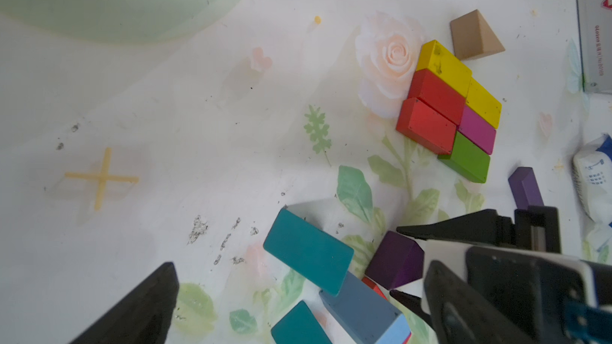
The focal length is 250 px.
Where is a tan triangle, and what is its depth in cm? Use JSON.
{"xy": [474, 36], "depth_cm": 25.9}
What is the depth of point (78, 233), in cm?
13.5
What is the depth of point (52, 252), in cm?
13.1
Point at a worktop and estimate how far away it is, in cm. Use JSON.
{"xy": [186, 111], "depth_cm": 16.1}
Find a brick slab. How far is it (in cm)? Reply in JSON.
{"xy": [450, 107], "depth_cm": 24.9}
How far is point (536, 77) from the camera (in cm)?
35.4
